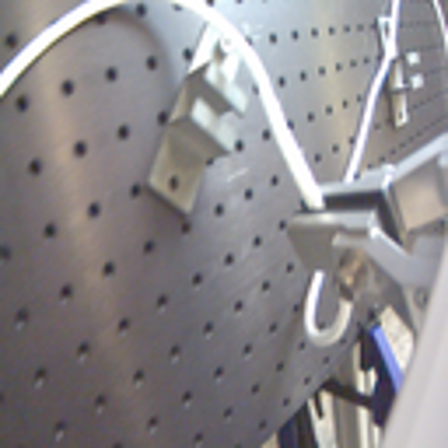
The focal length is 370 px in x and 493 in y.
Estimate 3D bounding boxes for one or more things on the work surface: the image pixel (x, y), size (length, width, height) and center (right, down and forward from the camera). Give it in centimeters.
metal bracket: [197, 134], [8.3, 3.0, 2.9], [-1.0, -4.6, 20.1] cm

